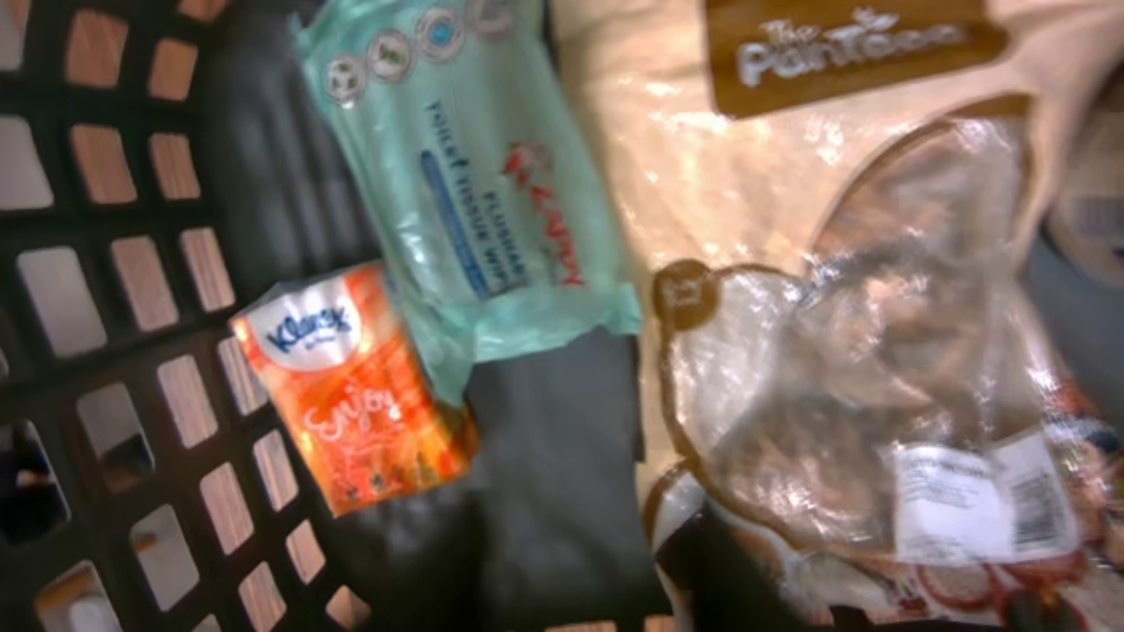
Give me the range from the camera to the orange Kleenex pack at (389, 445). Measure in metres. Roughly 0.184 metres
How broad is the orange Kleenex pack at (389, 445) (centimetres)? Roughly 4.8 centimetres
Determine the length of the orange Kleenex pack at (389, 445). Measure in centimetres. Roughly 7.6 centimetres
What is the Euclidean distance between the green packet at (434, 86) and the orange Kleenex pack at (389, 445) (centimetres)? Roughly 11.0 centimetres
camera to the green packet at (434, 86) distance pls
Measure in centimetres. Roughly 15.8 centimetres
